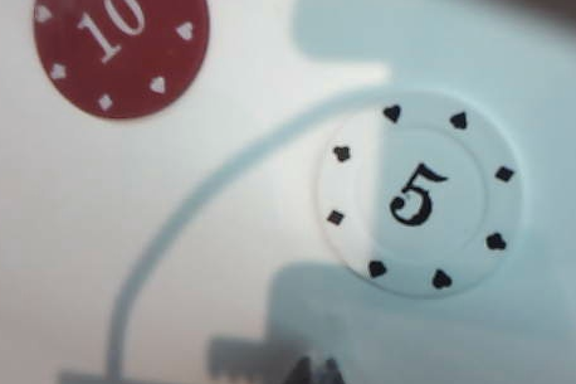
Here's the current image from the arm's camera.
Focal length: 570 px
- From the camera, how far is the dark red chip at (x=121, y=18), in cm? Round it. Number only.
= 12
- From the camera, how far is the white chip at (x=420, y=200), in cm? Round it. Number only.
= 11
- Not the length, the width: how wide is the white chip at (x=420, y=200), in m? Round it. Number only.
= 0.04
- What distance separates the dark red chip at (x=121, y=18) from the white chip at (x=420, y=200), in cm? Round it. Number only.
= 7
